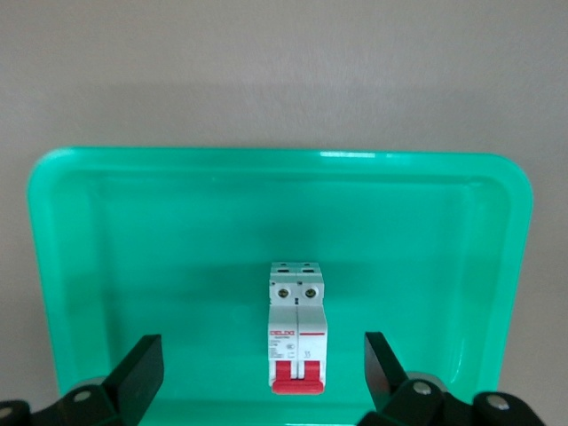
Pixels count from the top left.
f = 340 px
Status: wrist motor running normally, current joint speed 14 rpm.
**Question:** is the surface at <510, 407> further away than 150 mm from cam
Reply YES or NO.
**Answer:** NO

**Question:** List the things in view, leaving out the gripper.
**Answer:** A circuit breaker, a green tray and a grey surface

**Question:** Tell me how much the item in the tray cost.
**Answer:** Can't tell from the photo

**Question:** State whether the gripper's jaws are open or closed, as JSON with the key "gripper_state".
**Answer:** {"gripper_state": "open"}

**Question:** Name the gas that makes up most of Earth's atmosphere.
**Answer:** Nitrogen

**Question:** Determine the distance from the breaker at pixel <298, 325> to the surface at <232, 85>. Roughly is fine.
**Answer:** 162 mm

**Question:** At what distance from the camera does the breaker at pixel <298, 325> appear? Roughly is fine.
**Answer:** 206 mm

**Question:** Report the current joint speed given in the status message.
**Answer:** 14 rpm

